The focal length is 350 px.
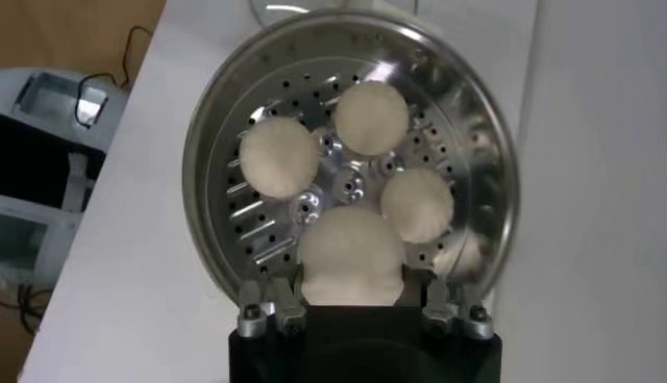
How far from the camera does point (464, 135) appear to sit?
35.1 centimetres

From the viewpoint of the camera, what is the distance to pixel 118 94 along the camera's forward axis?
1.00 m

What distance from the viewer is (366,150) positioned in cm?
35.0

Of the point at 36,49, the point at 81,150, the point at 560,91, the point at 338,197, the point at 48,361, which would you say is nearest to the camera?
the point at 338,197

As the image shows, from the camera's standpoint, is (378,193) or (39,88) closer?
(378,193)

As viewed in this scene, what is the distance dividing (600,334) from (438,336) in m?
0.59

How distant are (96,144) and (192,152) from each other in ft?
2.77

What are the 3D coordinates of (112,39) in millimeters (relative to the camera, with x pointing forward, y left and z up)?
(1182, 778, 540)

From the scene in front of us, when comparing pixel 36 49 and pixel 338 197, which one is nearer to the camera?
pixel 338 197

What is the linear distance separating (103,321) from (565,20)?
874mm

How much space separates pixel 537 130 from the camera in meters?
0.58

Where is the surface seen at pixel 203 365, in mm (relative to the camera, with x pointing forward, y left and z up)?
(439, 171, -218)

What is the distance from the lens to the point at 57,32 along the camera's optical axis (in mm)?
1152

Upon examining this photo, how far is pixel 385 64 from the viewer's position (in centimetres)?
36.5

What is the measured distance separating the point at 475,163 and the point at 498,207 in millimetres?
51

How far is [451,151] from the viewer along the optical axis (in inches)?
14.35

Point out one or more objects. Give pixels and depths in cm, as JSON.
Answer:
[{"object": "tray", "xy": [261, 224], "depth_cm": 33.4}]

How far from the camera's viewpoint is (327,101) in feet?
1.20
